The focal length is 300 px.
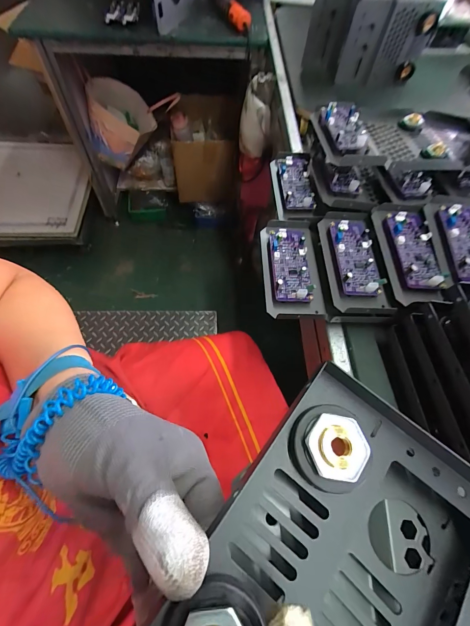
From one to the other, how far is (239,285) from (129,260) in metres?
0.52

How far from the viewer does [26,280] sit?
0.30 meters

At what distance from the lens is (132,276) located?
1.32 m

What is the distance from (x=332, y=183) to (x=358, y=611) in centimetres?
43.8

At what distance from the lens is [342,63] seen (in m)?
0.65

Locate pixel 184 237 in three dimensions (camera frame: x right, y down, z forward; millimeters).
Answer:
(-251, -376, 1485)

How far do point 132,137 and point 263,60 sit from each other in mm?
581

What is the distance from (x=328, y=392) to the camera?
16.3 centimetres

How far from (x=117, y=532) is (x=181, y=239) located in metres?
1.42

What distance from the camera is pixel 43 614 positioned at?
0.682 feet

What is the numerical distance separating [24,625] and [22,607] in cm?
1.2

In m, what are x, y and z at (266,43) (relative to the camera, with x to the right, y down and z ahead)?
(0.081, -0.700, 0.765)

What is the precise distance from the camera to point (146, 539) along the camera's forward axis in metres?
0.12

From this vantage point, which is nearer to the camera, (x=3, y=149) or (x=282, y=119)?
(x=282, y=119)

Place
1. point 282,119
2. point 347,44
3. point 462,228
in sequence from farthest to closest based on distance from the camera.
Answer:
point 282,119 → point 347,44 → point 462,228

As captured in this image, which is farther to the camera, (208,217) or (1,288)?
(208,217)

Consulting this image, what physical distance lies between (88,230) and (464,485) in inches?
64.73

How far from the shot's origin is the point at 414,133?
469mm

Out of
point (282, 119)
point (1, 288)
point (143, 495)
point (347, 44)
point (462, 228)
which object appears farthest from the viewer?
point (282, 119)

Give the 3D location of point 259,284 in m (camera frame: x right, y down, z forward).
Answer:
(0.105, -0.128, 1.319)

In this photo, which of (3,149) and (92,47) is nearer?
(92,47)

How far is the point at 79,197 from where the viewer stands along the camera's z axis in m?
1.31

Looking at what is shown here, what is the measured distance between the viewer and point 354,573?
147mm
